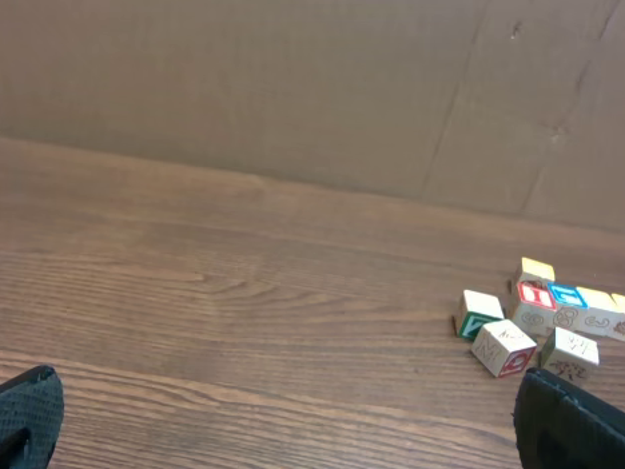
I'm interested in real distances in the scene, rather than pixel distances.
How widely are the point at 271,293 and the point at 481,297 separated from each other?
18.5 centimetres

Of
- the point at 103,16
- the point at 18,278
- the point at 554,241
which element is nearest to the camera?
the point at 18,278

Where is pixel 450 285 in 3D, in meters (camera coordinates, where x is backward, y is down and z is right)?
(-0.456, 0.052, 0.141)

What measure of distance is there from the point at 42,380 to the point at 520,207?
659mm

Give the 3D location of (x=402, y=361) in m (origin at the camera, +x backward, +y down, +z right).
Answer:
(-0.349, 0.101, 0.071)

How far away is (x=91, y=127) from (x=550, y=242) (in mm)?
646

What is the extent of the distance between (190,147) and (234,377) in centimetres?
39.7

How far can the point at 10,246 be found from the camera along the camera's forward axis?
0.39 meters

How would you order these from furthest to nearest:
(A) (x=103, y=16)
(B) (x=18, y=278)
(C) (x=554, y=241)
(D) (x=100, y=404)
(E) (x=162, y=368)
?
(C) (x=554, y=241) → (A) (x=103, y=16) → (B) (x=18, y=278) → (E) (x=162, y=368) → (D) (x=100, y=404)

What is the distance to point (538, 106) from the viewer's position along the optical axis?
566mm

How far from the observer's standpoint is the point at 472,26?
52.3cm

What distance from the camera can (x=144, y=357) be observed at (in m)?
0.30

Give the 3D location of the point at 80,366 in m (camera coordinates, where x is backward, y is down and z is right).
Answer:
(-0.286, 0.091, -0.160)

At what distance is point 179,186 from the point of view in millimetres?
551

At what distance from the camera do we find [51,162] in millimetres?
552

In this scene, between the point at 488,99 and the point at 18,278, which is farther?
the point at 488,99

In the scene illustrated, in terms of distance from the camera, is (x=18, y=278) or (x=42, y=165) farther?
(x=42, y=165)

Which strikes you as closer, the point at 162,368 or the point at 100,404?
the point at 100,404

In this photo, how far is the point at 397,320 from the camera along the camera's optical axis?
391mm

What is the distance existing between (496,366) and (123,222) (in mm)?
380

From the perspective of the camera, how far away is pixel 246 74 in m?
0.56

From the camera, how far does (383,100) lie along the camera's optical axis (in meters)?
0.57

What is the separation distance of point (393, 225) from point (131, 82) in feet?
1.30
